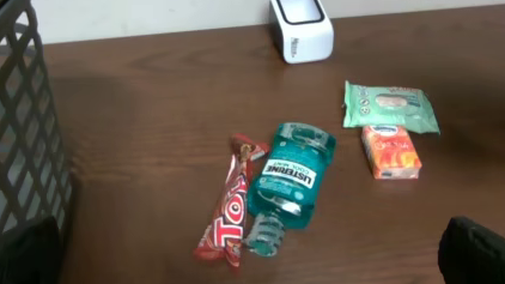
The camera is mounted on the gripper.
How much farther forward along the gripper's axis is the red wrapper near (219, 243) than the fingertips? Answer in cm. 20.6 cm
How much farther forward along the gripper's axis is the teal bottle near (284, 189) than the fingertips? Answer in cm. 25.2 cm
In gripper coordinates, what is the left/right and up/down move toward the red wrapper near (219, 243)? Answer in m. left 0.028 m, down 0.219 m
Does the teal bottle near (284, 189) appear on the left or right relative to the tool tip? right
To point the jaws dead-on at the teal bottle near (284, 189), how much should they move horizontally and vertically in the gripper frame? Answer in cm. right 3.7 cm, down 19.0 cm
